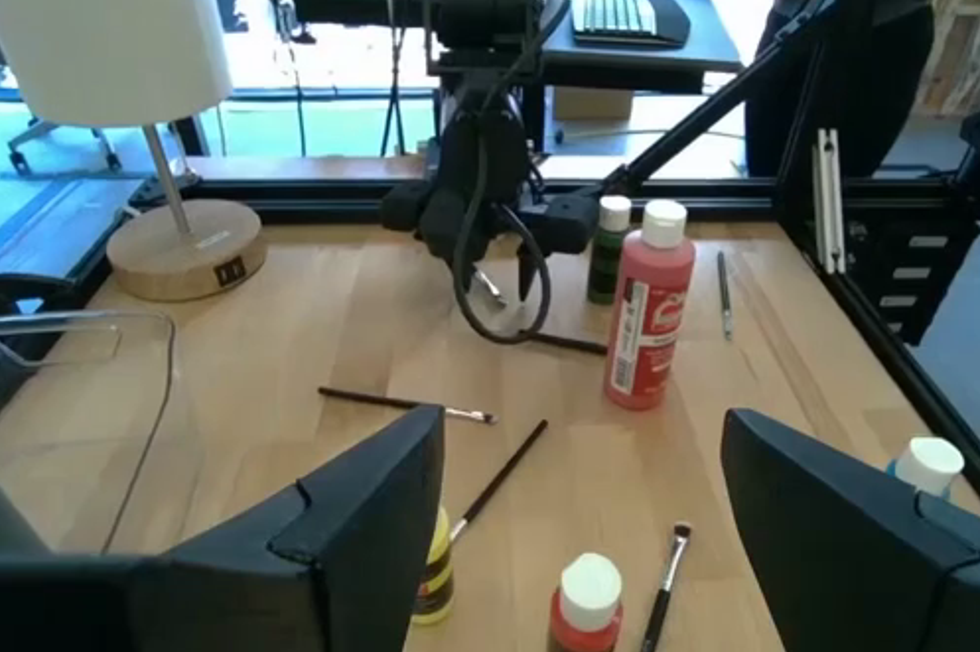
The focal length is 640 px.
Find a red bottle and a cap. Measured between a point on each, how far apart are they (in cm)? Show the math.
Red bottle: pixel (659, 255), depth: about 41.6 cm
Cap: pixel (663, 211), depth: about 41.2 cm
Offset across the image: about 2.8 cm
Depth offset = 41.6 - 41.2 = 0.4 cm
Total distance = sqrt(offset across the image^2 + depth offset^2) = sqrt(2.8^2 + 0.4^2) = 2.8 cm
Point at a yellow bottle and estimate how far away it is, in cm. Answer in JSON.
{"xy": [430, 613], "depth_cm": 35.5}
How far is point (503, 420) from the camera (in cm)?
48.7
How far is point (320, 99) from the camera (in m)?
3.010
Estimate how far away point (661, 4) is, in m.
1.160
